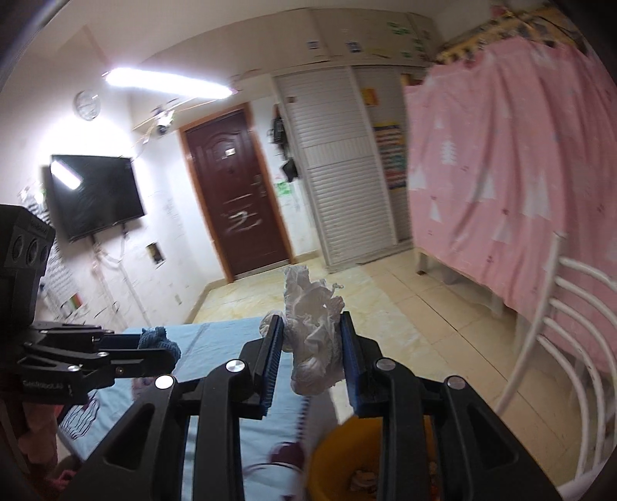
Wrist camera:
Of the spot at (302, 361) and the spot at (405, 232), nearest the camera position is the spot at (302, 361).
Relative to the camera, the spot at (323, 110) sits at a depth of 6.0 ft.
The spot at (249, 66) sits 5.1 ft from the camera.
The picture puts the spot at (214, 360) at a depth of 1.1 ft.
